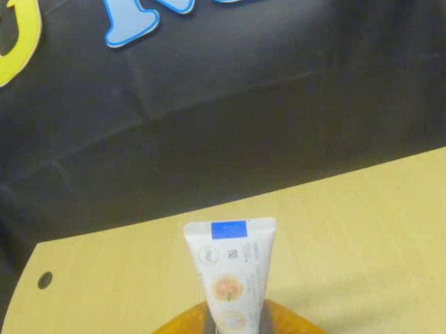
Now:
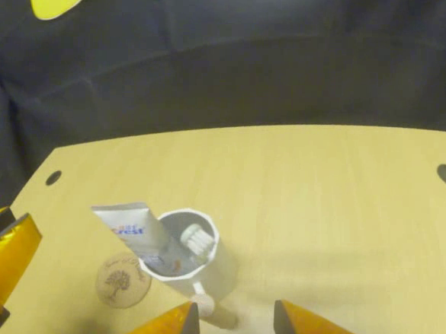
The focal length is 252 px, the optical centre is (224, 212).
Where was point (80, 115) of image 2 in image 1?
[56, 203]
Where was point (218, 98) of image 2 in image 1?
[211, 167]
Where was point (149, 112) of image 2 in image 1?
[134, 193]
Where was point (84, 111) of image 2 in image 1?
[59, 199]
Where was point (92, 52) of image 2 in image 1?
[55, 128]
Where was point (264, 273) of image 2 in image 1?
out of view
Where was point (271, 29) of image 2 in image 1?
[258, 74]
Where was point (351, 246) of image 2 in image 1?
[421, 309]
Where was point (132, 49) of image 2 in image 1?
[99, 120]
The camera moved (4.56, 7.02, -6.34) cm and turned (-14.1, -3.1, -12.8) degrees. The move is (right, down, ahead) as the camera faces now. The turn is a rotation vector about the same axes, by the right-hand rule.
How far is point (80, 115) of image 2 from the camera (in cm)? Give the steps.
Same point in image 1: (56, 203)
Lens distortion: too large to triangulate
Depth by eye: about 57.5 cm
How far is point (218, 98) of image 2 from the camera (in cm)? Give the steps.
Same point in image 1: (211, 167)
Lens distortion: too large to triangulate
Depth by eye: about 47.9 cm
